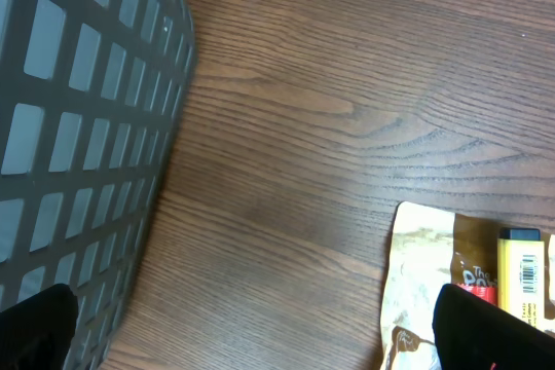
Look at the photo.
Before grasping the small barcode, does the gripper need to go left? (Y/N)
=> N
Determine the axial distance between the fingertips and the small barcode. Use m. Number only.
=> 0.105
